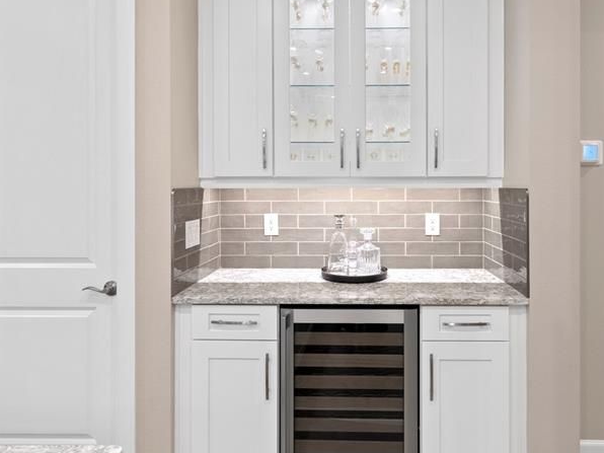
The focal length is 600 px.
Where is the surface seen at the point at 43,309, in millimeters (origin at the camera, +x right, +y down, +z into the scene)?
(-1136, 362, 2816)

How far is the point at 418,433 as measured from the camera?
2676mm

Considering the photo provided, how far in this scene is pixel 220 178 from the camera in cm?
302

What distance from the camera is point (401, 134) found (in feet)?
9.52

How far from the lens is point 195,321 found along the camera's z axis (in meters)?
2.74

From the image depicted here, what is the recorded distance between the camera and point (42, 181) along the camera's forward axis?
2769 mm

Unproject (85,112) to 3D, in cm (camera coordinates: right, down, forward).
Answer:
(-94, -50, 273)

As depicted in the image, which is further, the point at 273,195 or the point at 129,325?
the point at 273,195

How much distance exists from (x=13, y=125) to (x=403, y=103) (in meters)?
1.77

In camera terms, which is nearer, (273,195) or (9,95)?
(9,95)

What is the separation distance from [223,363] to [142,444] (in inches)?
18.7

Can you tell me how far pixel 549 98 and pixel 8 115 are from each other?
236 centimetres

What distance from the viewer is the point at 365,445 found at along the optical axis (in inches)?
106

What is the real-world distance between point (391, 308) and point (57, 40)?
6.19 feet

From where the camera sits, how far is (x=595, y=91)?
9.42ft

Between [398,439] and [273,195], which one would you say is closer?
[398,439]

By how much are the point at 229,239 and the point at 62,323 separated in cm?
98

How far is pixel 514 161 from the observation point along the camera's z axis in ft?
8.82

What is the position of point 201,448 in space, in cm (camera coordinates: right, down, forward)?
(-43, 97, 277)

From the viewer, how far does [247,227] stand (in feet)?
11.2

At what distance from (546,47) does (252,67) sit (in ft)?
4.49
